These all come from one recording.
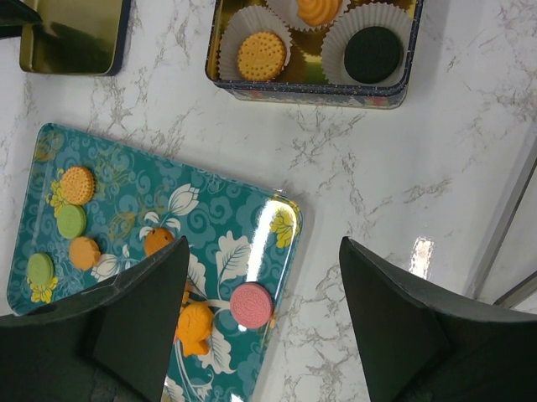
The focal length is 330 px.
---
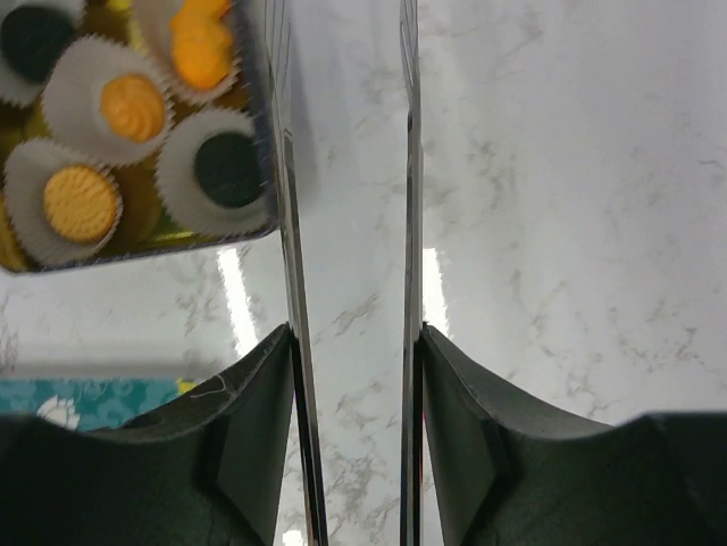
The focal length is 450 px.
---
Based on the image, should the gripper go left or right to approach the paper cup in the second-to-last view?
right

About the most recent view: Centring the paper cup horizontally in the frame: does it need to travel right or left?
right

